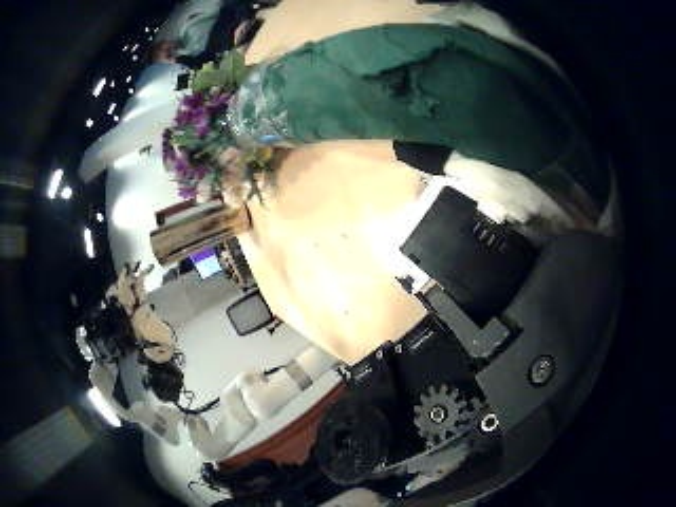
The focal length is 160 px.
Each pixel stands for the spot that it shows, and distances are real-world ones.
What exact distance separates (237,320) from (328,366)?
176.0cm

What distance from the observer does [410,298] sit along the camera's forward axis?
14.8 cm

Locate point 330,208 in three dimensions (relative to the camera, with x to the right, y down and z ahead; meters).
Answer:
(-0.003, -0.048, 0.184)

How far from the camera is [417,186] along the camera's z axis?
0.108m

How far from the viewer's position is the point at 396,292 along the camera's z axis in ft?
0.520

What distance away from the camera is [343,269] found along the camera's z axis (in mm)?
207

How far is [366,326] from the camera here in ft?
0.712

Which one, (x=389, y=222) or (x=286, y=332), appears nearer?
(x=389, y=222)

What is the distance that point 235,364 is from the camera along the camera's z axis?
1.529 meters

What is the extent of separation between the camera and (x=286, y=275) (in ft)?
1.219

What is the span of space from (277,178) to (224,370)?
2.355m

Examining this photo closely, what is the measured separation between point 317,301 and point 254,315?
1876 millimetres

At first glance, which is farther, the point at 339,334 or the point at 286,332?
the point at 286,332

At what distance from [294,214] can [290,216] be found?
1.6 centimetres

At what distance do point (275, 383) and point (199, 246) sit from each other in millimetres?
437

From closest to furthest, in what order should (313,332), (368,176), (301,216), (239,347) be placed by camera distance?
1. (368,176)
2. (301,216)
3. (313,332)
4. (239,347)

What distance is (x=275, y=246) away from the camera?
35.1 centimetres

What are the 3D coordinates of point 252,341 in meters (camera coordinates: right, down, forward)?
(-1.081, 1.233, 1.825)

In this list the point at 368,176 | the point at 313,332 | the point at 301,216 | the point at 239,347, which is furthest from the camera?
the point at 239,347

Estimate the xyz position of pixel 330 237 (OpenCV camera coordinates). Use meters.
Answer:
(-0.003, -0.015, 0.203)

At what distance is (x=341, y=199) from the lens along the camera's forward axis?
167 millimetres

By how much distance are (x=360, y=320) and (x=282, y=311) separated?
42.2 cm

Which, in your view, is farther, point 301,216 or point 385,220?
point 301,216
